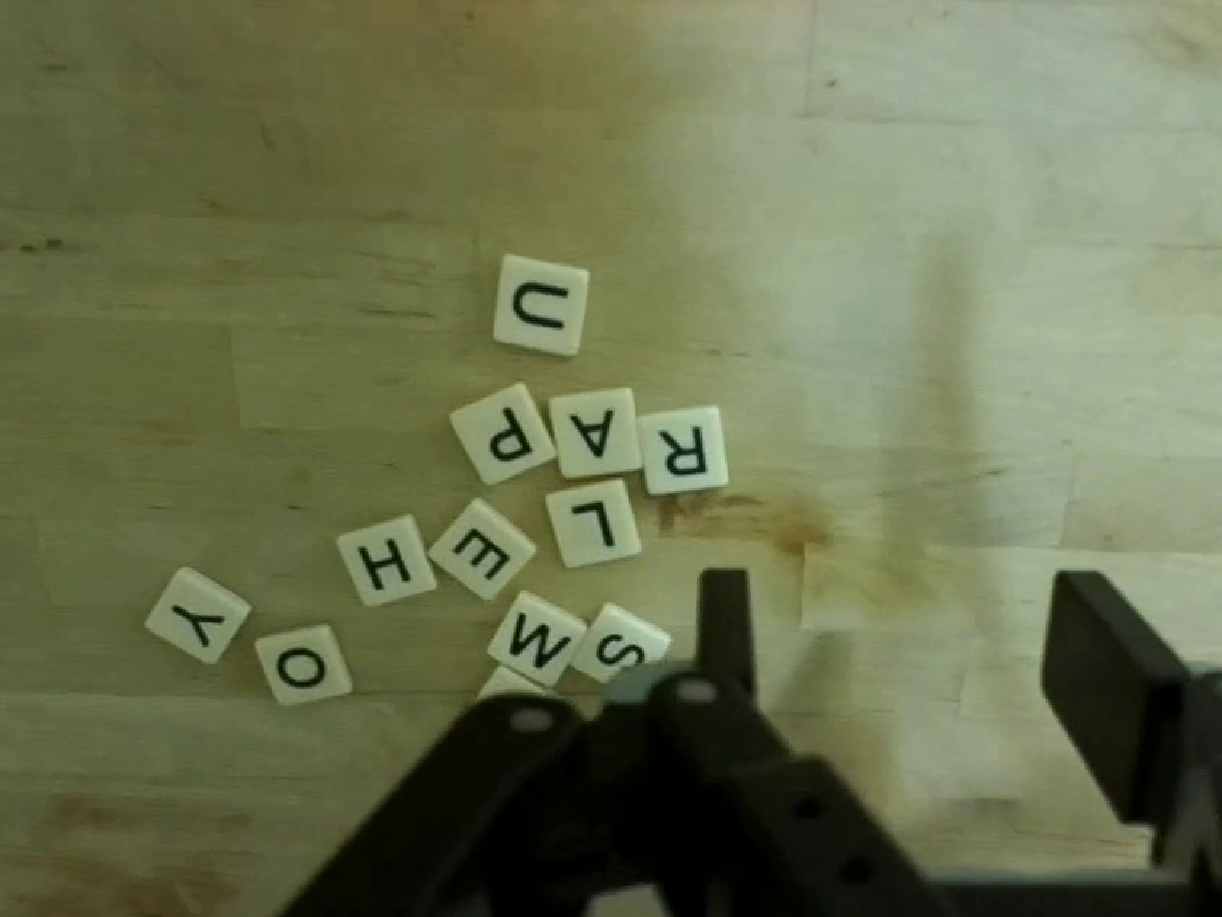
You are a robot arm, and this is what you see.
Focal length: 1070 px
Prompt: Ignore everything else; how wide is the tile located at column 195, row 619?
A) 1.9 centimeters
B) 3.2 centimeters
Response: A) 1.9 centimeters

Prompt: From where this photo was taken, how far away is the tile located at column 195, row 619?
A) 6.7 centimeters
B) 49.7 centimeters
C) 13.0 centimeters
D) 25.5 centimeters
Response: D) 25.5 centimeters

